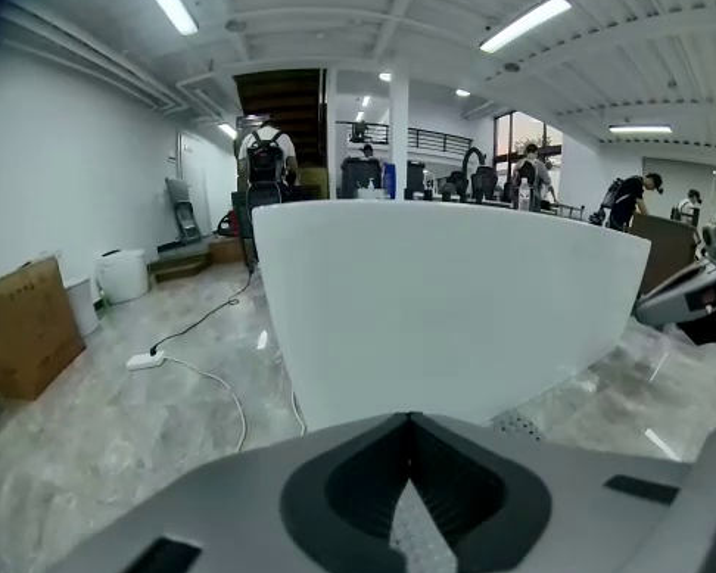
- Seen from the camera, which is farther off, the surface at (404, 124) or the tub wall seen at (442, 299)?
- The surface at (404, 124), I'd say.
- distance from camera to the surface at (283, 367) (centimetres)?
- Roughly 84.0 cm.
- how far apart the tub wall seen at (442, 299) and the surface at (404, 124)
In centimetres, please.
- About 327.7 cm apart.
- Does the surface at (457, 251) lie beyond 78 cm of the camera? True or false?
- False.
- Say whether the surface at (405, 282) is located less than 50 cm from the camera that shot this. True or false?
- True.
- If I'm looking through this camera, how far away is the surface at (258, 173) (centimetres)?
- Estimated at 194.7 cm.
